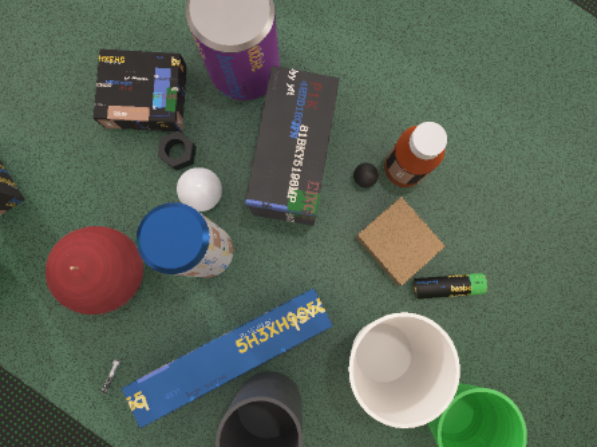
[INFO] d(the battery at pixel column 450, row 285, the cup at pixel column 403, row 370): 3.8 inches
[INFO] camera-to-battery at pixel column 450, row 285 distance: 17.8 inches
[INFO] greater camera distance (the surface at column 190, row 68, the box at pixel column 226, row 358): The surface at column 190, row 68
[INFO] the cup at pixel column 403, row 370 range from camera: 18.0 inches
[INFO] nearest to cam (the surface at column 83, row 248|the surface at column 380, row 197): The surface at column 83, row 248
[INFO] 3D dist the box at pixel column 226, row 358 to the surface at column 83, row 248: 6.1 inches
